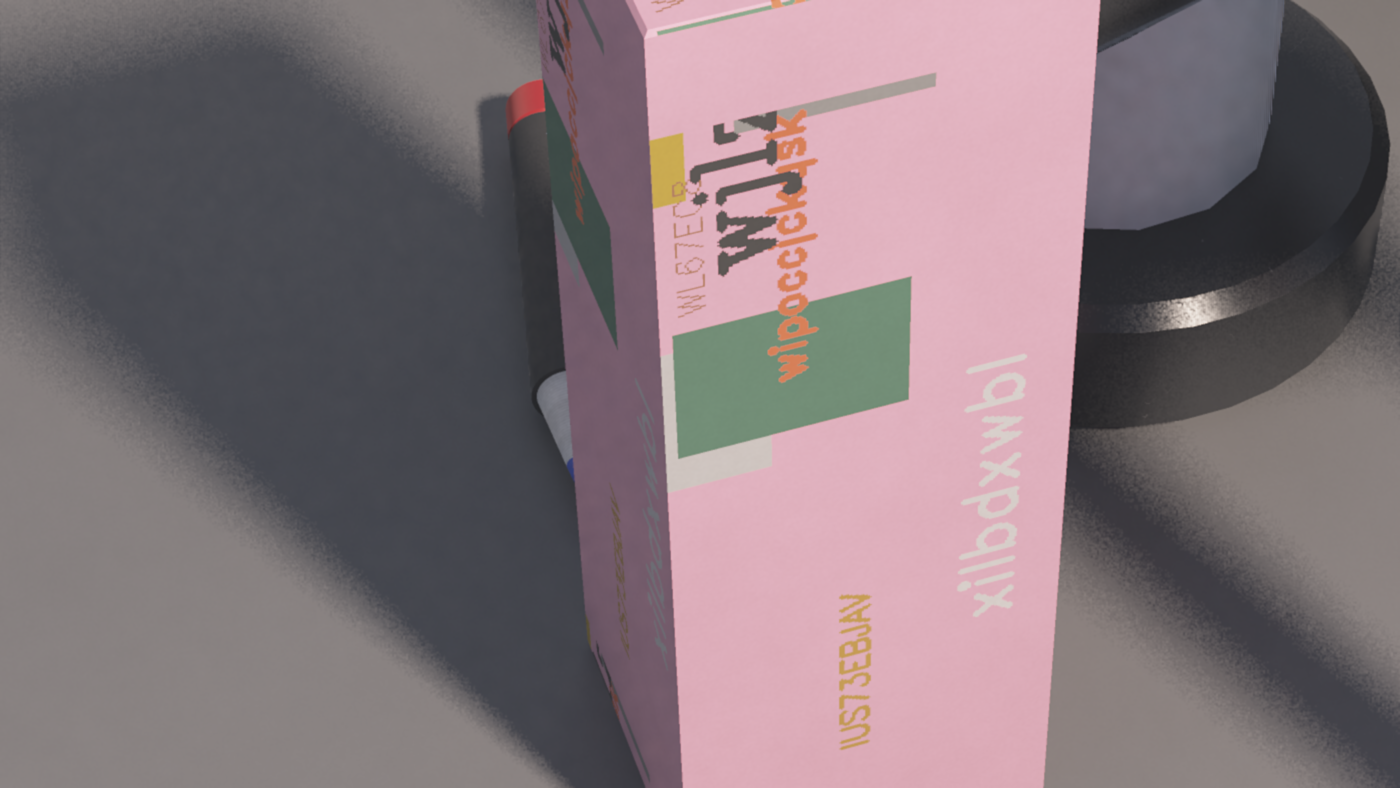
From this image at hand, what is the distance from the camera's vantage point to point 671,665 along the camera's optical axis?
583mm

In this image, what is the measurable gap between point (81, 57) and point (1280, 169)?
0.910 ft

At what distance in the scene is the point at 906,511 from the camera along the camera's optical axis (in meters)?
0.569

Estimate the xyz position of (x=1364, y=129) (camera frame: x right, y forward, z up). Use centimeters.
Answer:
(13.7, 71.3, 5.5)

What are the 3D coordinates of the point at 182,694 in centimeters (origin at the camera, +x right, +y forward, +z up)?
(-9.9, 66.3, -5.8)

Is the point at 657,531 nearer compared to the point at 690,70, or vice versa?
the point at 690,70

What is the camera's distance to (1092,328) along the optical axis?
680 millimetres

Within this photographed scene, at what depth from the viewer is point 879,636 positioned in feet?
1.935

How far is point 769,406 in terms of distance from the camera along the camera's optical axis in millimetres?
540

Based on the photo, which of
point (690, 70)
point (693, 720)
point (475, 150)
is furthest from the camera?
point (475, 150)

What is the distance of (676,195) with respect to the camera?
50.2cm

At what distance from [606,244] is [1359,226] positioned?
0.213 meters

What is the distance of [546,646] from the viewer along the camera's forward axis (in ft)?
2.194

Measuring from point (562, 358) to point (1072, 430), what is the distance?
0.105m

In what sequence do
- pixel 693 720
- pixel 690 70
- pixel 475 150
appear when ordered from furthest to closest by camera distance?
pixel 475 150 > pixel 693 720 > pixel 690 70

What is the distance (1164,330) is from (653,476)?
0.528 ft

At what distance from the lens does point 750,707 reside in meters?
0.592

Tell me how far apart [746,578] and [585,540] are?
3.08 inches

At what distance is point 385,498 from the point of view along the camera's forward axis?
2.285 feet

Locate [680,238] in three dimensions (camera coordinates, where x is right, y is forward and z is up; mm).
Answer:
(-3, 508, 23)

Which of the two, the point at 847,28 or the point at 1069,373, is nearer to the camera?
the point at 847,28

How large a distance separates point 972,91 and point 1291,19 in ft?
0.818
